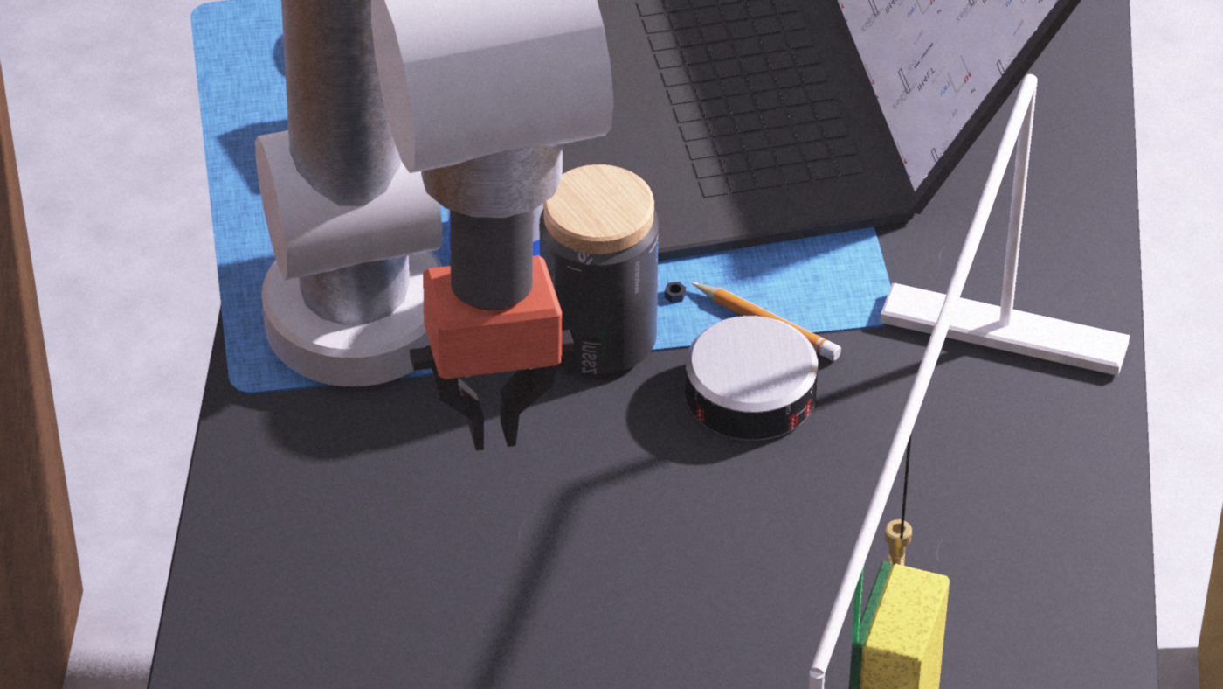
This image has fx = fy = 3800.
### Is the pen at <756, 310> less than 100 cm out from the lens?
(a) No
(b) Yes
a

### Let me know the depth of the jar at <603, 266>.
(a) 114 cm
(b) 506 cm
(c) 54 cm
(d) 240 cm
d

### What is the distance between the camera and the can at <750, 378>?
(a) 511 cm
(b) 243 cm
(c) 115 cm
b

### What is the Euclidean distance between the pen at <756, 310> and the spot at <36, 170>?
(a) 155 cm
(b) 89 cm
a

### Can you measure the bolt at <896, 541> to the jar at <603, 266>?
(a) 47 cm
(b) 29 cm
b

### nearer the camera? the bolt at <896, 541> or the spot at <36, 170>
(a) the spot at <36, 170>
(b) the bolt at <896, 541>
b

### Is the spot at <1129, 618> more than 95 cm from where the picture was taken?
(a) No
(b) Yes
b

### What distance is the spot at <156, 337> from the camera at?
(a) 372 cm
(b) 254 cm
a

